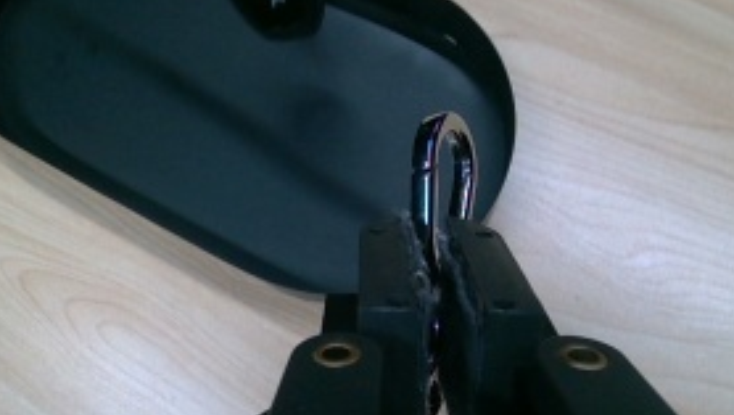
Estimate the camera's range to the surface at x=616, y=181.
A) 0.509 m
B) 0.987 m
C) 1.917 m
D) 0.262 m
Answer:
D
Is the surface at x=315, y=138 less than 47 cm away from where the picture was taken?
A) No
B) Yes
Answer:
B
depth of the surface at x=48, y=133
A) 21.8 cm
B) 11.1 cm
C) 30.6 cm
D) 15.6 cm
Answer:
C
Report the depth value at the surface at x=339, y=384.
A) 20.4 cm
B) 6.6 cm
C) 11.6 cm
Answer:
B
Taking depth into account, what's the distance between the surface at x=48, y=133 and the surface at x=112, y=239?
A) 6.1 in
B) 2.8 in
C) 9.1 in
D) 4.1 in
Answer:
B
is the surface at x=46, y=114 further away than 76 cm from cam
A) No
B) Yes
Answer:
A
